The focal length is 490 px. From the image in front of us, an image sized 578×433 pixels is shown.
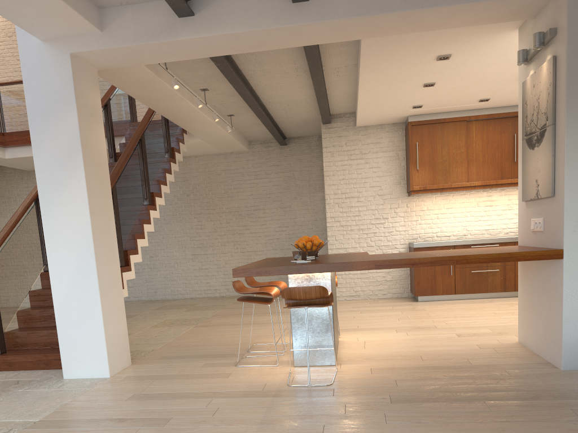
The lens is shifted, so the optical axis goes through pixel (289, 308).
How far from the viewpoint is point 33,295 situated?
5.57 m

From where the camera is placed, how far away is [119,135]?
787cm

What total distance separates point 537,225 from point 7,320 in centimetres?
517

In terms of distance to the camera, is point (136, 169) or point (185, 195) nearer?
point (136, 169)

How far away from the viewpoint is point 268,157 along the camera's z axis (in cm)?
967

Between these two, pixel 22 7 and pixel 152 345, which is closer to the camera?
pixel 22 7

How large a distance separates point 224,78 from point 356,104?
216cm

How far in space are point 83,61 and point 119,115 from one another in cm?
394

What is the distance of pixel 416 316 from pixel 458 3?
3707 millimetres

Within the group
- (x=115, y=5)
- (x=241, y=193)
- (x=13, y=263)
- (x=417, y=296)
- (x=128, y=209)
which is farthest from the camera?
(x=241, y=193)

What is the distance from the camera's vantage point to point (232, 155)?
974cm

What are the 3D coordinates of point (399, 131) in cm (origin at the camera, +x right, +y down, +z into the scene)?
(177, -281, 783)

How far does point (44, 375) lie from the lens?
4633 millimetres

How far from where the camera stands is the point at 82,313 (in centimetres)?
434

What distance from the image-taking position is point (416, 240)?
806cm

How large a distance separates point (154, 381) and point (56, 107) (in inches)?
95.8

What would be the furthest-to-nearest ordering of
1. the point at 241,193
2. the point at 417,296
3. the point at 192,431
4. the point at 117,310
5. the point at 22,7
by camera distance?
the point at 241,193 > the point at 417,296 > the point at 117,310 > the point at 22,7 > the point at 192,431

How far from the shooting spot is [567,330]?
145 inches

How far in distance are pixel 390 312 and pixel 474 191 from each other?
2649 millimetres

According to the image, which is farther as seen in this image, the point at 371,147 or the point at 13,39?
the point at 13,39

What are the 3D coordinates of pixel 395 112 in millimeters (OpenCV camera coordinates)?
(1538, -2831, 7113)

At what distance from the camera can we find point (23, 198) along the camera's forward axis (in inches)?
410

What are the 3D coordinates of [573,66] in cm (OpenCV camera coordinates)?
(198, -168, 342)
